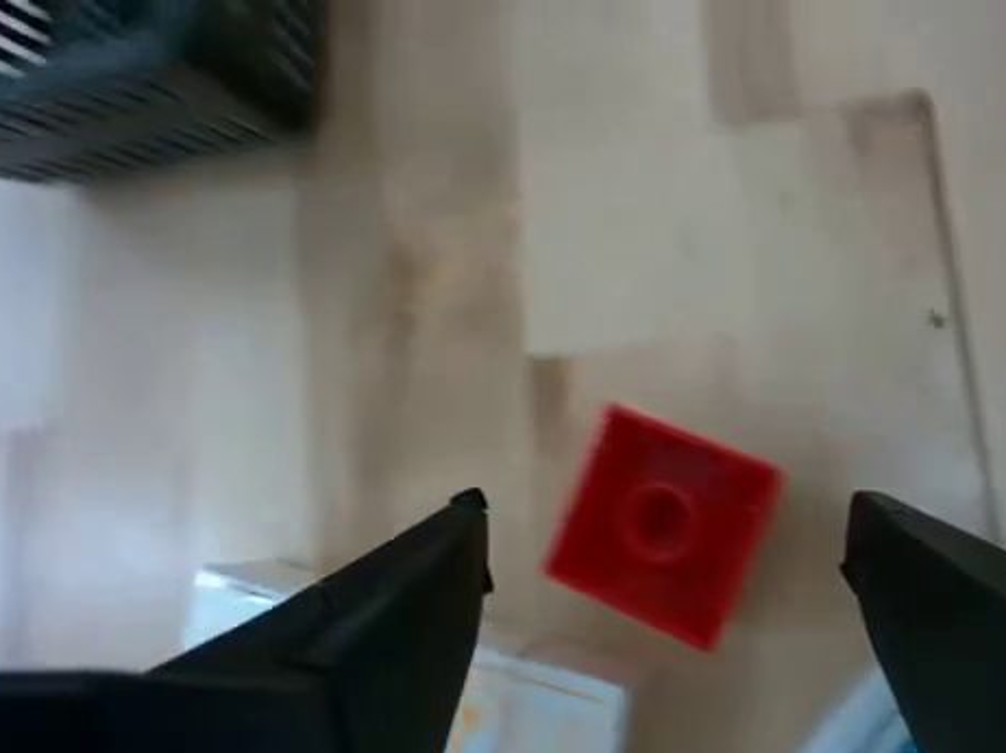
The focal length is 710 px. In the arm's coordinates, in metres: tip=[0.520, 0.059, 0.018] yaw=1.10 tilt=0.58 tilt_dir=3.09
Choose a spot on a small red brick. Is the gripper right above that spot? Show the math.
Small red brick: pixel (663, 523)
Going straight down, the gripper lands at: (686, 521)
Offset right in the picture ~ -0.004 m
Offset up in the picture ~ -0.001 m
Picture right, in the arm's axes = (cos(yaw), sin(yaw)) = (cos(1.10), sin(1.10)) = (0.454, 0.891)
Picture up, in the arm's axes = (-sin(yaw), cos(yaw)) = (-0.891, 0.454)
Move = offset right * picture right + offset up * picture up = -0.004 * (0.454, 0.891) + (-0.001) * (-0.891, 0.454) = (-0.001, -0.004) m
New position = tip + move = (0.520, 0.059) + (-0.001, -0.004) = (0.519, 0.055) m
Length of the move = sqrt((-0.001)**2 + (-0.004)**2) = 0.004 m
Lined up (within 0.02 m)? 0.004 < 0.02, so yes
